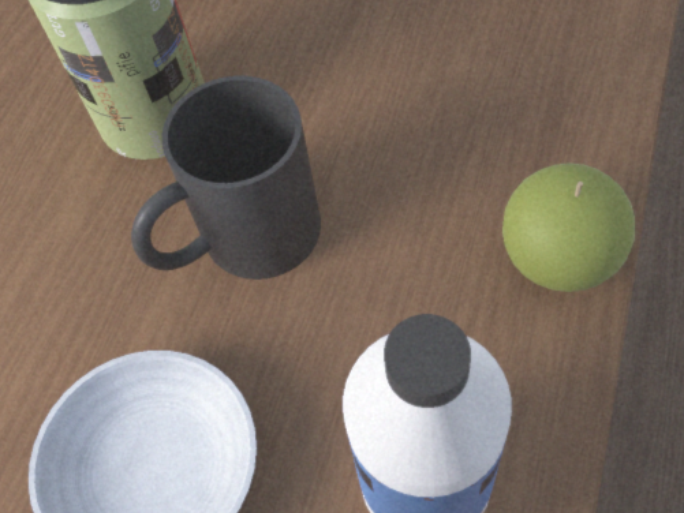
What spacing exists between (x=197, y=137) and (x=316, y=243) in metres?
0.093

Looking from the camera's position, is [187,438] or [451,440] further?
[187,438]

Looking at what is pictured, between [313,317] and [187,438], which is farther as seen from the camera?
[313,317]

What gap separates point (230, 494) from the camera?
422mm

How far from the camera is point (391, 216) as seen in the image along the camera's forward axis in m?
0.509

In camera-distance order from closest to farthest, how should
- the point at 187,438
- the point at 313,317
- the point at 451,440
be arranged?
the point at 451,440, the point at 187,438, the point at 313,317

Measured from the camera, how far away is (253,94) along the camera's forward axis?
455 mm

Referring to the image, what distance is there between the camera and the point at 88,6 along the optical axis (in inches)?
16.98

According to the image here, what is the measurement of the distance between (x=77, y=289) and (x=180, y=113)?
0.131 m

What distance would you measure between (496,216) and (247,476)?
0.209m

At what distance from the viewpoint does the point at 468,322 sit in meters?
0.471

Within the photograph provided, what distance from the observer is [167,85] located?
0.492 metres

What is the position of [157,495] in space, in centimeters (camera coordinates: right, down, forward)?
(-9.3, 12.1, 43.4)

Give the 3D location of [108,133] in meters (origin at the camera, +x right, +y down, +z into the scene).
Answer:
(-0.142, -0.075, 0.523)

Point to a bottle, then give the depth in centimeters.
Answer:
[426,429], 30.5 centimeters

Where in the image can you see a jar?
[112, 27]

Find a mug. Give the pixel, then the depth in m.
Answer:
[234, 149], 0.495 m

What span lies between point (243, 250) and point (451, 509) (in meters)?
0.185

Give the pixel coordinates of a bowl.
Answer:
(142,464)

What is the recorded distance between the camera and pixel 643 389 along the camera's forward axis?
1.218m

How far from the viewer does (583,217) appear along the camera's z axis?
1.397ft
